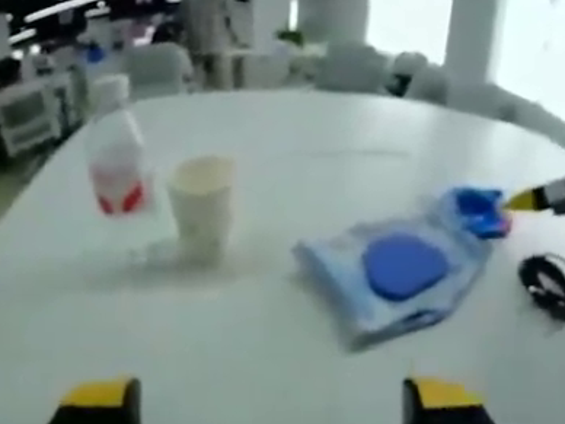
<question>I'd like to know the width of the cup at x=201, y=181.
(A) 3.4 cm
(B) 2.3 cm
(C) 5.1 cm
(D) 7.6 cm</question>
<answer>C</answer>
<question>How far is the cup at x=201, y=181 located from the blue tissue pack at x=395, y=276?
(A) 19.8 cm
(B) 33.6 cm</question>
<answer>A</answer>
<question>How long is the cup at x=201, y=181 physically?
(A) 9.9 cm
(B) 5.5 cm
(C) 1.8 cm
(D) 3.1 cm</question>
<answer>A</answer>
<question>What's the depth to the blue tissue pack at x=395, y=276?
(A) 18.2 cm
(B) 12.2 cm
(C) 27.2 cm</question>
<answer>C</answer>
